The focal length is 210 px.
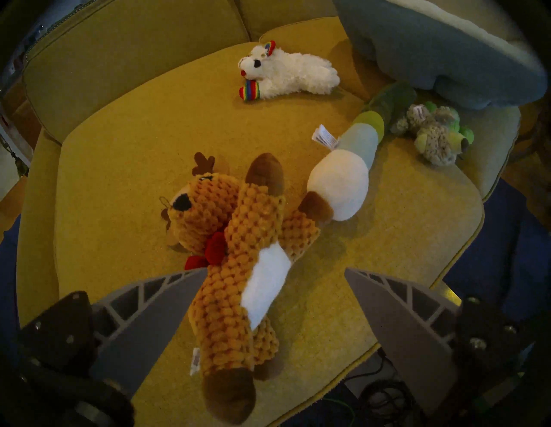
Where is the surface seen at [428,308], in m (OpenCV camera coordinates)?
(0.055, 0.034, 0.066)

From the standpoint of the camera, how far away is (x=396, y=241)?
0.204 metres

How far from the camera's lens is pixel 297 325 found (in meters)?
0.175

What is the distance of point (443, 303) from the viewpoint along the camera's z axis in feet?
0.205

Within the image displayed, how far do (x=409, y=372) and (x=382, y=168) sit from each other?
23.3cm

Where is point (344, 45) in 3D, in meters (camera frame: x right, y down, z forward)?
(0.164, -0.394, 0.438)

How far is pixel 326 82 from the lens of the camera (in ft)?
1.020

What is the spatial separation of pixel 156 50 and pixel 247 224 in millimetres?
585

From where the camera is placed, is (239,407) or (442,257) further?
(442,257)

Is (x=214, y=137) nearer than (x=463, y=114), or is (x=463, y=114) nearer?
(x=214, y=137)

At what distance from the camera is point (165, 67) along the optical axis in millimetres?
471

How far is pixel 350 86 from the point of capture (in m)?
0.408

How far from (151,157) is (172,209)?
18.9 centimetres

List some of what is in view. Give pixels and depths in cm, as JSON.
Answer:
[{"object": "brown knitted animal", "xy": [238, 268], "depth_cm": 13.3}]

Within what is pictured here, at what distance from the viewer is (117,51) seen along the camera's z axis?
0.397 m

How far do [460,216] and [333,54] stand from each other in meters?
0.427

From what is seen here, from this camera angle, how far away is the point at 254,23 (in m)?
0.568

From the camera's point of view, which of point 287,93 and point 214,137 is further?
point 287,93
